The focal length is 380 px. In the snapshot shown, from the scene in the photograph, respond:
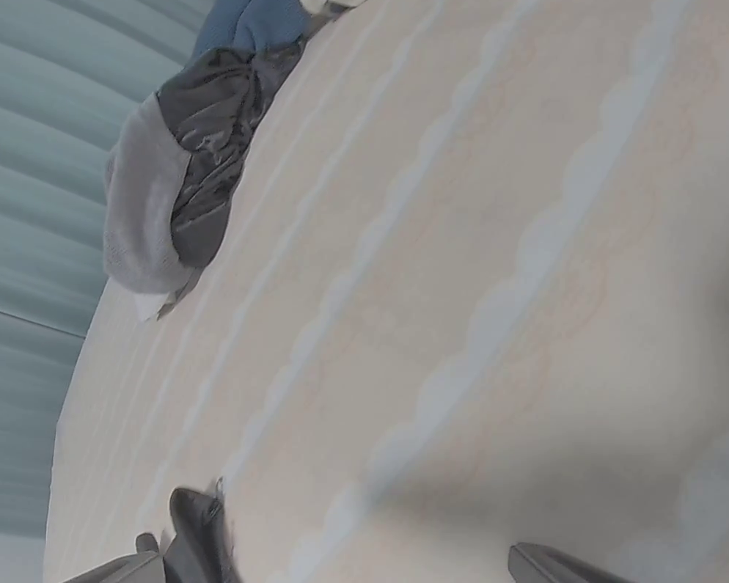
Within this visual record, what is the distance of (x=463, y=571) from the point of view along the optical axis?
3.39 inches

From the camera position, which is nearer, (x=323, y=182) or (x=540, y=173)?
(x=540, y=173)

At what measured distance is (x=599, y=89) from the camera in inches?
4.75

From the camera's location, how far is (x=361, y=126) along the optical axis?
22.6cm

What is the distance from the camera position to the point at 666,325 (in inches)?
3.20

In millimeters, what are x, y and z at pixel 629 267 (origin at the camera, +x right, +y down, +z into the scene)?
(71, -9, 94)

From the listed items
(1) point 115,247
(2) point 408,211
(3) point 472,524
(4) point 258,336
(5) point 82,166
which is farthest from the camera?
(5) point 82,166

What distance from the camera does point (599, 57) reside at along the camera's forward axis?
0.12m

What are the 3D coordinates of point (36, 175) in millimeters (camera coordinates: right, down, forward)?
(-1180, -488, 1107)

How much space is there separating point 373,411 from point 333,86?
0.830 feet

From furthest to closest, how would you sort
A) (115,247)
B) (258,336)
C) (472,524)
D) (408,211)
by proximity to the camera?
1. (115,247)
2. (258,336)
3. (408,211)
4. (472,524)

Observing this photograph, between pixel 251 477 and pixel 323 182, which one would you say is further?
pixel 323 182

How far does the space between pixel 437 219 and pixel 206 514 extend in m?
0.19

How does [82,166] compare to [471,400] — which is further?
[82,166]

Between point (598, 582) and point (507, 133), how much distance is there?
14.6 cm

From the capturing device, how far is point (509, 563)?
0.08m

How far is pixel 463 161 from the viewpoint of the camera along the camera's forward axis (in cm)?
15.4

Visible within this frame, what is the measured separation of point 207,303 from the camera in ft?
0.96

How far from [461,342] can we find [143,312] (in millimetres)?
370

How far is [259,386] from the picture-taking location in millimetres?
193

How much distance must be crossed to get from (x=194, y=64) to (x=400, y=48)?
24.4 centimetres

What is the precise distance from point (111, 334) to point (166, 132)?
511mm

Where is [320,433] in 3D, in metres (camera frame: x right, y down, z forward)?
(-0.018, 0.058, 0.149)
